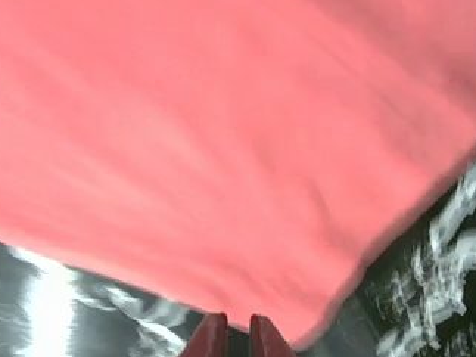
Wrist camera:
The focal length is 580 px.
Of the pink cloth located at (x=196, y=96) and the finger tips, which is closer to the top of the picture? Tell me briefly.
The pink cloth located at (x=196, y=96) is closer to the top edge than the finger tips.

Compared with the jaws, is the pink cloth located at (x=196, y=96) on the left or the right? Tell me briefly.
Left, no doubt.

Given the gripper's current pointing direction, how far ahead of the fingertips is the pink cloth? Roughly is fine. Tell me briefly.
The pink cloth: 3 inches.

